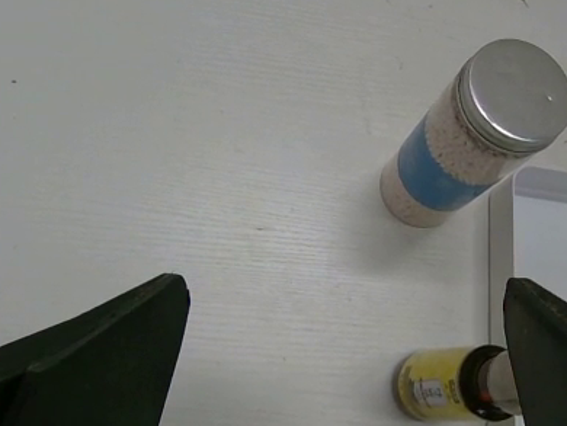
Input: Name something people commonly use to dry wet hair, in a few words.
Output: A towel or hair dryer
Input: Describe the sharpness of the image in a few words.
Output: Slightly soft and grainy
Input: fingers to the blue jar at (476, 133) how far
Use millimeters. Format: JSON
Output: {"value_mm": 156}
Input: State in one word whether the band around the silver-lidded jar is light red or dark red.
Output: Blue
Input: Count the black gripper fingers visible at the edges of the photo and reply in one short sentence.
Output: There are two black gripper fingers.
